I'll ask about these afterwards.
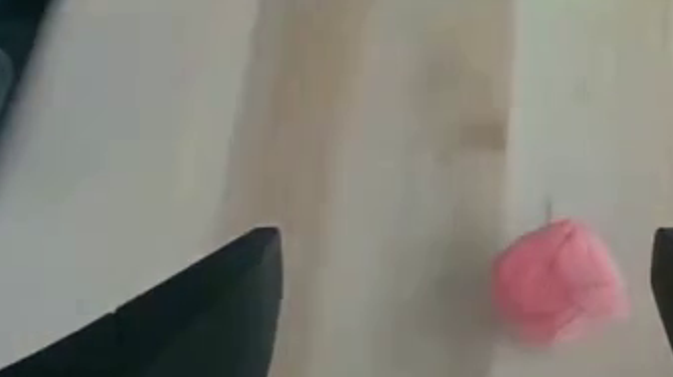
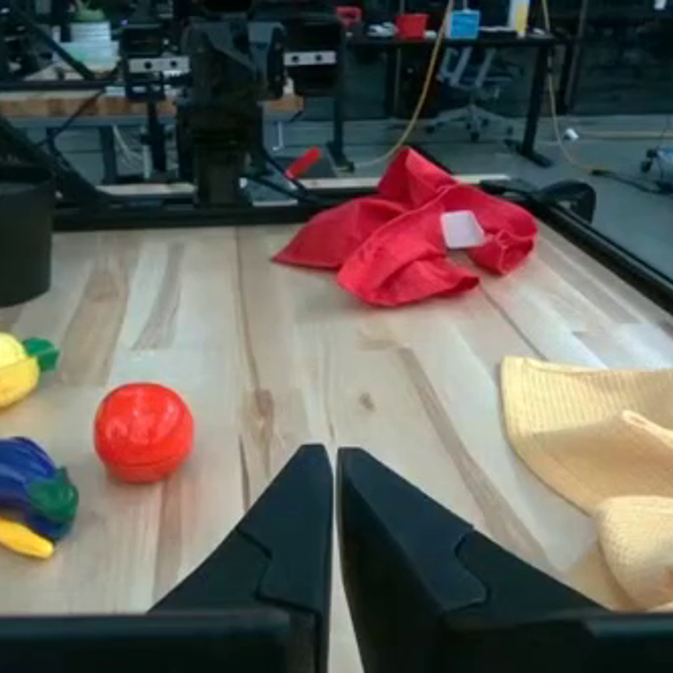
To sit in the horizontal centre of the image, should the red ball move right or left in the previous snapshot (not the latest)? Left
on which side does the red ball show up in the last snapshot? Left
